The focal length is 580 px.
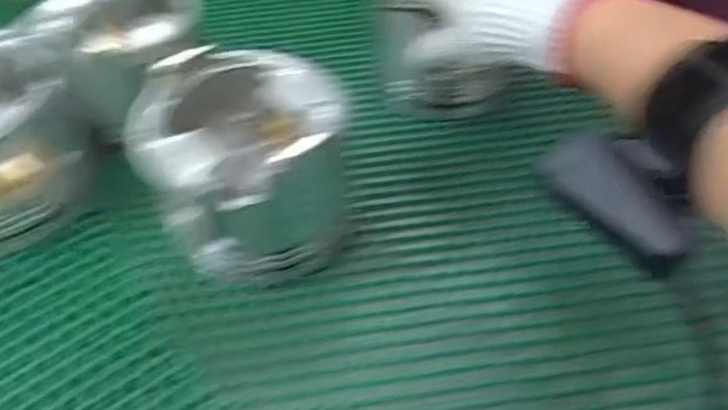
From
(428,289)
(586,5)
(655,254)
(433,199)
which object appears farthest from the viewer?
(433,199)

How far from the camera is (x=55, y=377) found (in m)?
0.315

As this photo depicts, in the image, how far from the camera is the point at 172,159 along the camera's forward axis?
0.295 m

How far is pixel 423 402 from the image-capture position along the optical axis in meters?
0.302

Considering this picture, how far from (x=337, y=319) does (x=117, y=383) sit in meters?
0.124

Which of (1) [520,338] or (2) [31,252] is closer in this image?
(1) [520,338]

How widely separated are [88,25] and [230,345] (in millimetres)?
239

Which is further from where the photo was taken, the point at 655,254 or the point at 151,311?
the point at 151,311

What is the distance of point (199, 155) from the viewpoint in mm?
300

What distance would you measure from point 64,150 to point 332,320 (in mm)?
204

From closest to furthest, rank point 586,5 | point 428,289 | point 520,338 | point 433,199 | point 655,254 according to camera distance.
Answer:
point 655,254
point 586,5
point 520,338
point 428,289
point 433,199

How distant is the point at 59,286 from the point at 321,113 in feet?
0.636

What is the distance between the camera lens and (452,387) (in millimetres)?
308

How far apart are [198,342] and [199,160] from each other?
4.16 inches

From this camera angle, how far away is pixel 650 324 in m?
0.281

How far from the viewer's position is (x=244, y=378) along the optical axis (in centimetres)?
31.2

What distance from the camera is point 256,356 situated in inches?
12.62

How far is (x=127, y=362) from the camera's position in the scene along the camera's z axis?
1.049 feet

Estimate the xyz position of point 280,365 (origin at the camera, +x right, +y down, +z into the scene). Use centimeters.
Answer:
(-4.6, 8.8, 31.7)

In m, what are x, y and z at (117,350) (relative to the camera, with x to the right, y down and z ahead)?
(-0.139, 0.082, 0.324)

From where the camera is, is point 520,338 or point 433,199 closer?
point 520,338

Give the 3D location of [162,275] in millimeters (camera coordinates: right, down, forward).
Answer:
(-125, 44, 356)

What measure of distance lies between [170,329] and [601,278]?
243 mm
